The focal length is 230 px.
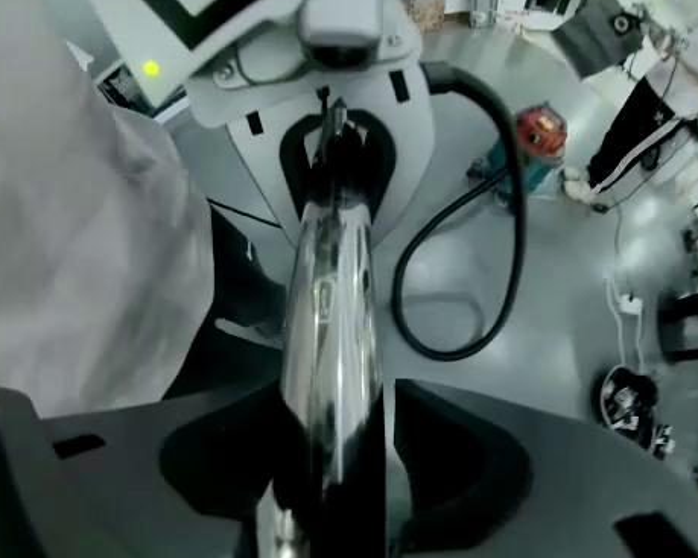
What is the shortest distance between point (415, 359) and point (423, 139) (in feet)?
3.045

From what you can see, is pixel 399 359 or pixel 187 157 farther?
pixel 187 157

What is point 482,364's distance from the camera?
0.884 m

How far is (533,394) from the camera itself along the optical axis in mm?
833

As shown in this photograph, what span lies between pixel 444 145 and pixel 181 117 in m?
2.185

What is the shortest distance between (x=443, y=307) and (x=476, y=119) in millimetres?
1340

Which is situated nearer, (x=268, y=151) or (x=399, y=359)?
(x=268, y=151)

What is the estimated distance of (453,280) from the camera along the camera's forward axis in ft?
3.225

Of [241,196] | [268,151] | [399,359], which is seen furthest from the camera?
[241,196]

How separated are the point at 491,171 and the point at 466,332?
828 millimetres

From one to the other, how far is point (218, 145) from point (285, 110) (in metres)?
1.742

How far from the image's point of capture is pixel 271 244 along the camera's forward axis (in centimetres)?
107.4

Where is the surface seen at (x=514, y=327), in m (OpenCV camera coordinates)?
(0.752, 0.226, 0.915)

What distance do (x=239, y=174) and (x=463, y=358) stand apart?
1526 mm

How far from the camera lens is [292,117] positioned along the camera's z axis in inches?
3.50

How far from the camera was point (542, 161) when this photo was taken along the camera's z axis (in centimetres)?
76.7

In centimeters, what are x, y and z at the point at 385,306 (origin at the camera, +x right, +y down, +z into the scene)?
(15.5, 11.6, 96.8)

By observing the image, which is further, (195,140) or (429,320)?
(195,140)

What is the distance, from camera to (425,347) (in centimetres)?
90.0

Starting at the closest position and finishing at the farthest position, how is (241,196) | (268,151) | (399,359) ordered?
(268,151) → (399,359) → (241,196)

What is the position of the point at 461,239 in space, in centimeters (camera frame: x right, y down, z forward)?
(54.1, -18.6, 103.6)

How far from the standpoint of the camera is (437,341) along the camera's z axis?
918 millimetres

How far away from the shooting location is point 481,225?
41.43 inches
